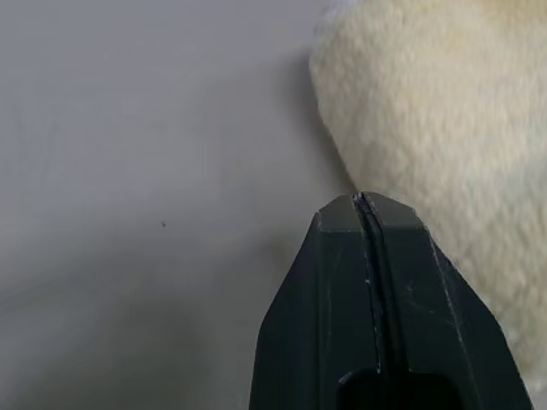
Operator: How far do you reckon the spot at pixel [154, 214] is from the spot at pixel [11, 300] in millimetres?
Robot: Just about 41 millimetres.
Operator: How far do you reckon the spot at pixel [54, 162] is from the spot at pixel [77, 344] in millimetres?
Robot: Just about 66 millimetres.
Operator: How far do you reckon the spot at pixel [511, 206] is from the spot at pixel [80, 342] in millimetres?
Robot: Just about 100 millimetres.
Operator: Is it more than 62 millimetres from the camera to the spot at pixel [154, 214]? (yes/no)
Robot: Yes.
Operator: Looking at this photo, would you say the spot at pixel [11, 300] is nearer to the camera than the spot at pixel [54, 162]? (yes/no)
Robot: Yes.
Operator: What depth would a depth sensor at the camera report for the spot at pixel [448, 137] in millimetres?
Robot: Maybe 109 millimetres.
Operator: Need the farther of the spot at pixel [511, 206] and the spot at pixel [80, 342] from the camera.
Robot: Farther: the spot at pixel [80, 342]
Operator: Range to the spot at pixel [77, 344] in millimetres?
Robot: Roughly 123 millimetres from the viewpoint.
